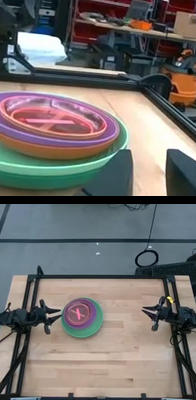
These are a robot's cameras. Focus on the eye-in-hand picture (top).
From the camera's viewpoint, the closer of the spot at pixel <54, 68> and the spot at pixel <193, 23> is the spot at pixel <54, 68>.
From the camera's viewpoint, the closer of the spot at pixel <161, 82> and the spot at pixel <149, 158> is the spot at pixel <149, 158>.
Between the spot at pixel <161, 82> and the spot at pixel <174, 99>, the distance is 267 cm.
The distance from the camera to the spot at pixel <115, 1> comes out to 374 cm.
